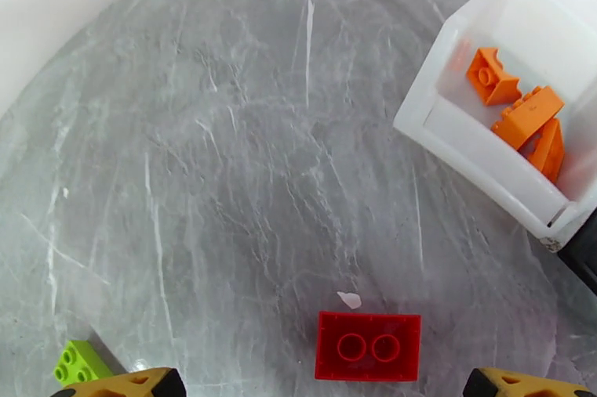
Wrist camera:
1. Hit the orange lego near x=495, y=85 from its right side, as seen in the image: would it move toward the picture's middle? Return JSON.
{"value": "yes"}
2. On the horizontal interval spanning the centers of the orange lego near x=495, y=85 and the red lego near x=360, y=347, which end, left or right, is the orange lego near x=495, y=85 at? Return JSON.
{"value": "right"}
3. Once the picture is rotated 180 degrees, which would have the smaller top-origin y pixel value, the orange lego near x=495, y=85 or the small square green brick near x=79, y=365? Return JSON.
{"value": "the small square green brick"}
